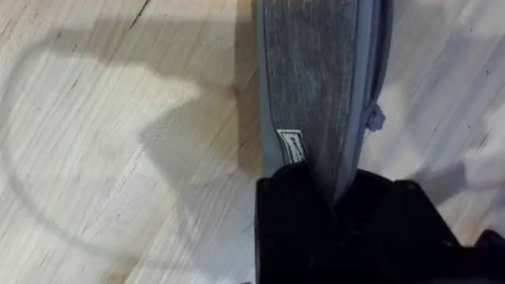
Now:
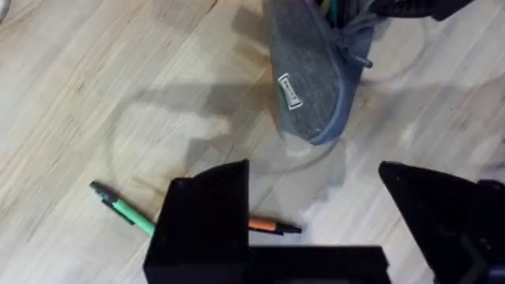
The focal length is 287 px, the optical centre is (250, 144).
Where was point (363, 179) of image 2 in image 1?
hidden
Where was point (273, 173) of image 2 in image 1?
hidden
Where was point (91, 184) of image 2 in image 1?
out of view
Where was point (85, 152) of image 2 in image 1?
out of view
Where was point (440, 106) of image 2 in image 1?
[457, 125]
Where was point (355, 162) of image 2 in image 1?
hidden
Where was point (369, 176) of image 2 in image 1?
hidden
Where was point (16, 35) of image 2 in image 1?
out of view
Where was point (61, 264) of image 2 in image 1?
out of view
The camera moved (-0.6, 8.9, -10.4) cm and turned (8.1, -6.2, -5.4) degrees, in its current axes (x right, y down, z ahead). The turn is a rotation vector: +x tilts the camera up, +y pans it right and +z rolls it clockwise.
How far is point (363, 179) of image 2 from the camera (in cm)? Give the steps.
In image 1: hidden, so can't triangulate
Depth ≈ 35.9 cm
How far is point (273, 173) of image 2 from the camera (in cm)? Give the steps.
In image 1: hidden, so can't triangulate
Depth ≈ 34.3 cm
